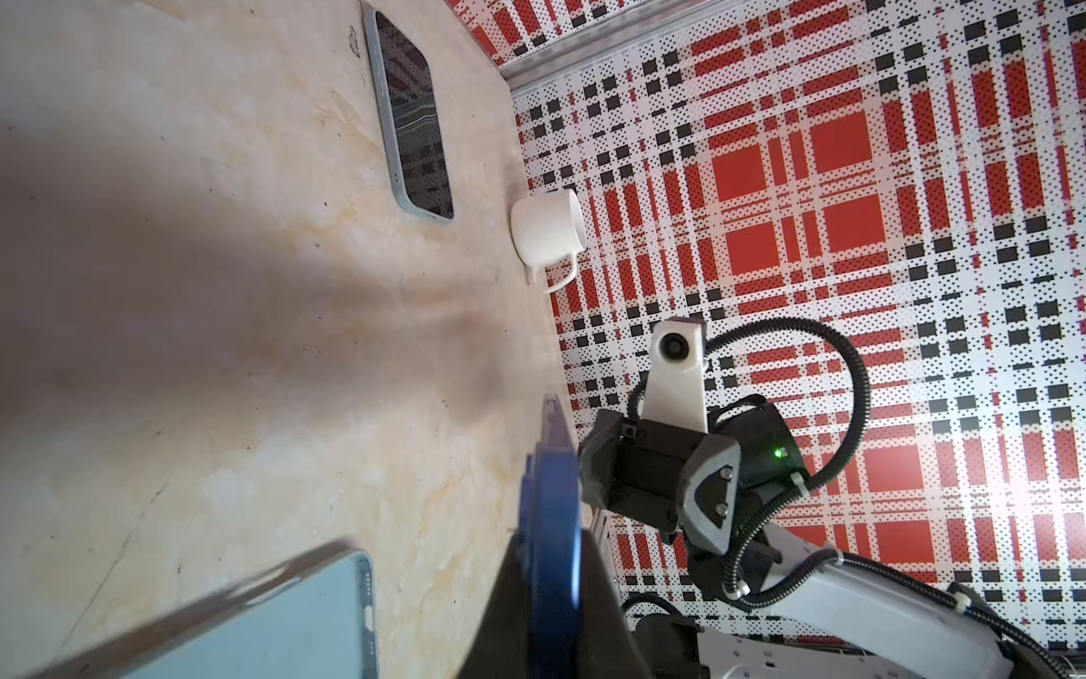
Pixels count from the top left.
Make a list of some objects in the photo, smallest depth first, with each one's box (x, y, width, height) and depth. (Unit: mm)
- smartphone: [363, 3, 91, 219]; 314 mm
- white mug: [511, 189, 77, 105]; 504 mm

